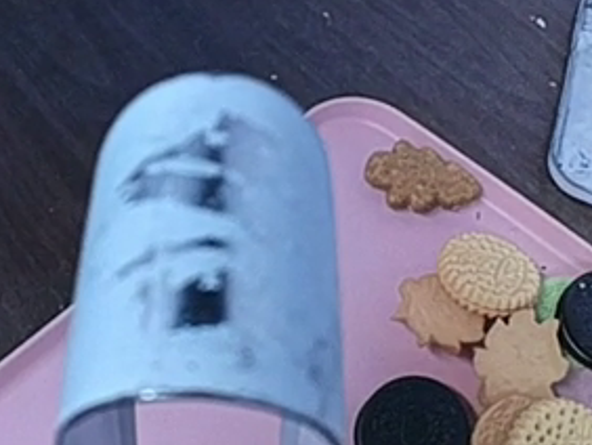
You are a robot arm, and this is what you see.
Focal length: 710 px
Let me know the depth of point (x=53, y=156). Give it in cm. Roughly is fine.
35 centimetres
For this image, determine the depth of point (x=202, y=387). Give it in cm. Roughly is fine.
6 centimetres
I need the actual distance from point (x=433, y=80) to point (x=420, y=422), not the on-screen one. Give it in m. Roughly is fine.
0.20 metres
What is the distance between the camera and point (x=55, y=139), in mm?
352 millimetres
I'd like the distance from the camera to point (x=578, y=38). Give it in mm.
420 millimetres
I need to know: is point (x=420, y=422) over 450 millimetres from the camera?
no
